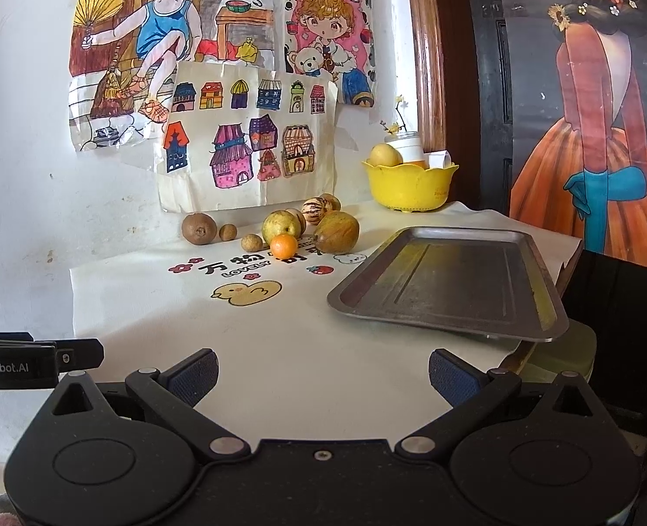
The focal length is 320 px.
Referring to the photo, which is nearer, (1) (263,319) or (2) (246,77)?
(1) (263,319)

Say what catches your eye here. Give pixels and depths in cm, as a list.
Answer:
- yellow bowl (409, 184): 60.8 cm
- white cloth (302, 348): 23.1 cm
- tray (424, 317): 25.2 cm

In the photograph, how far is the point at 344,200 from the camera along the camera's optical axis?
72.9 centimetres

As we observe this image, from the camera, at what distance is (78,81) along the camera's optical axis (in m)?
0.323

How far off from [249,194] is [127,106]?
269mm

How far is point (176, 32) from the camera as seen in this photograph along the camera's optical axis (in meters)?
0.396

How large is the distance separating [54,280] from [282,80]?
530mm

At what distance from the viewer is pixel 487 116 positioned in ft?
2.575

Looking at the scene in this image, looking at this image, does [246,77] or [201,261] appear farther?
[246,77]

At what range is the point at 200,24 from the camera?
0.419 m

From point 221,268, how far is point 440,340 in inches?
10.75

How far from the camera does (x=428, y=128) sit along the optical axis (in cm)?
70.9

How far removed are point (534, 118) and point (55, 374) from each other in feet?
3.317

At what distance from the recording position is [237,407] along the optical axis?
17.6 centimetres

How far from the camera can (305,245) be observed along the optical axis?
1.537 ft

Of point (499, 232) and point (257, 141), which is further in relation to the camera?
point (257, 141)

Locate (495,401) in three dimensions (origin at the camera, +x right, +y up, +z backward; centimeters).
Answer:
(4.2, -3.4, -6.7)

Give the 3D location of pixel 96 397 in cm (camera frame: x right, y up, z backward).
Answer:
(-5.6, -3.3, -6.1)
